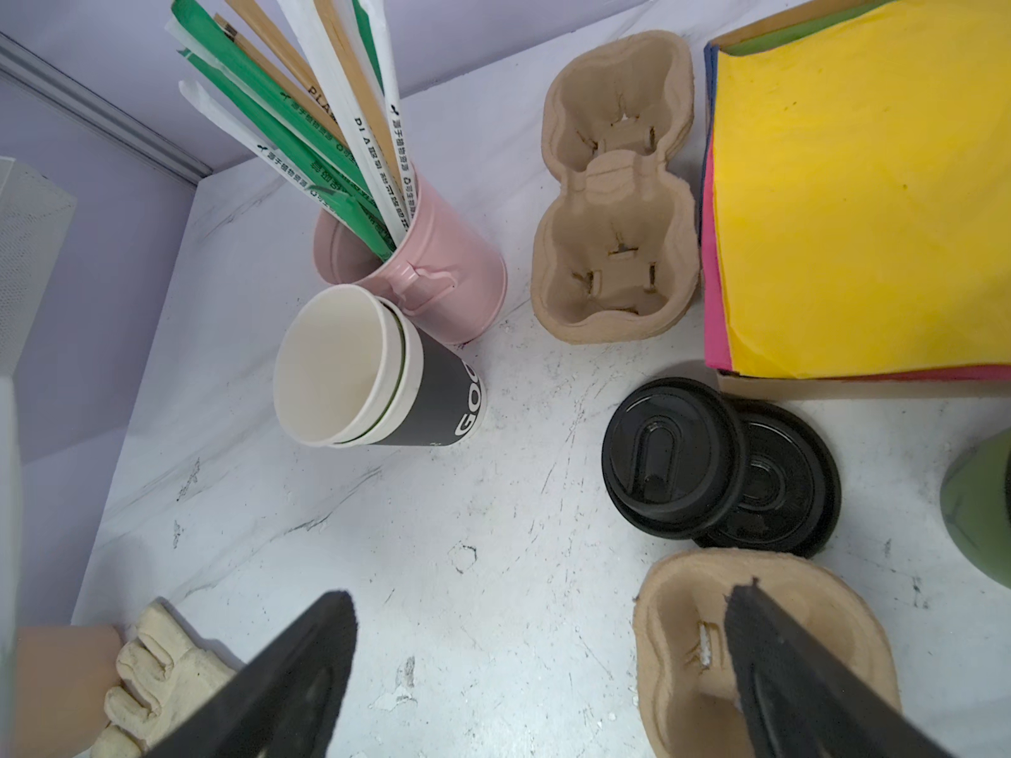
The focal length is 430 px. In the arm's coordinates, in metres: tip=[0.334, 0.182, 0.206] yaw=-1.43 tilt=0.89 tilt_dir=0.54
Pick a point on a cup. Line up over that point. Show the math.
Cup: at (443, 280)
Where the gripper would land: (659, 566)
Offset right in the picture ≈ -0.123 m
Offset up in the picture ≈ 0.166 m
Picture right, in the arm's axes = (cos(yaw), sin(yaw)) = (cos(-1.43), sin(-1.43)) = (0.140, -0.990)
Picture up, in the arm's axes = (-sin(yaw), cos(yaw)) = (0.990, 0.140)
Move = offset right × picture right + offset up × picture up = -0.123 × (0.140, -0.990) + 0.166 × (0.990, 0.140) = (0.147, 0.145) m
Target = tip + move = (0.334, 0.182) + (0.147, 0.145) = (0.481, 0.327) m
Length of the move = √(0.147² + 0.145²) = 0.206 m
Lined up already (within 0.02 m)? 0.206 ≥ 0.02, so no
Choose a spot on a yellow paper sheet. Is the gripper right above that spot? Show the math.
Yellow paper sheet: at (932, 143)
Where the gripper would land: (659, 566)
Offset right in the picture ≈ 0.151 m
Offset up in the picture ≈ 0.186 m
Picture right, in the arm's axes = (cos(yaw), sin(yaw)) = (cos(-1.43), sin(-1.43)) = (0.140, -0.990)
Picture up, in the arm's axes = (-sin(yaw), cos(yaw)) = (0.990, 0.140)
Move = offset right × picture right + offset up × picture up = 0.151 × (0.140, -0.990) + 0.186 × (0.990, 0.140) = (0.205, -0.123) m
Target = tip + move = (0.334, 0.182) + (0.205, -0.123) = (0.539, 0.059) m
Length of the move = √(0.205² + (-0.123)²) = 0.239 m
Lined up (within 0.02 m)? 0.239 ≥ 0.02, so no
